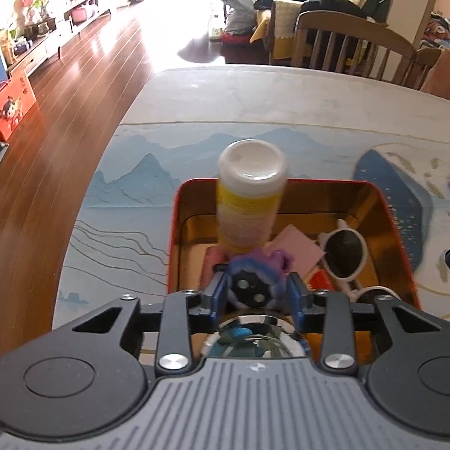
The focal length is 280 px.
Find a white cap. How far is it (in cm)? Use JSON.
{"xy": [252, 164], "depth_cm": 17.5}
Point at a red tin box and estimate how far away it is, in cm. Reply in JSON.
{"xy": [388, 222], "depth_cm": 23.2}
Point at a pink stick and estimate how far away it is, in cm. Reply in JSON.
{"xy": [210, 262], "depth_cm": 22.9}
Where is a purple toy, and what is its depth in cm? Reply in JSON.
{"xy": [256, 280], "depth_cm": 19.3}
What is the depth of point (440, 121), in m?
0.475
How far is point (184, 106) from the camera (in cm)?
39.2
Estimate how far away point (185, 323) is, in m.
0.078
